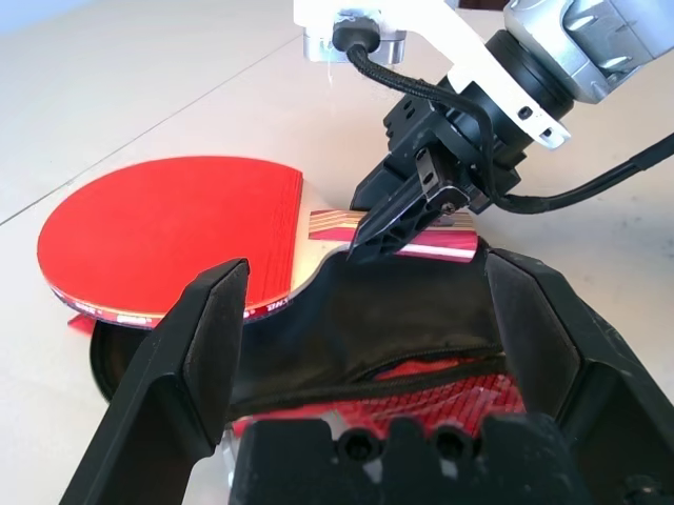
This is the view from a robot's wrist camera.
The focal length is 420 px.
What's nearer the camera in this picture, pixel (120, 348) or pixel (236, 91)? Pixel (120, 348), it seems.
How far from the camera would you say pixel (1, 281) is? It's about 31.0 centimetres away.
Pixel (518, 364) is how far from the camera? Around 9.7 centimetres.
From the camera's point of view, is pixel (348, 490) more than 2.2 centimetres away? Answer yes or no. Yes
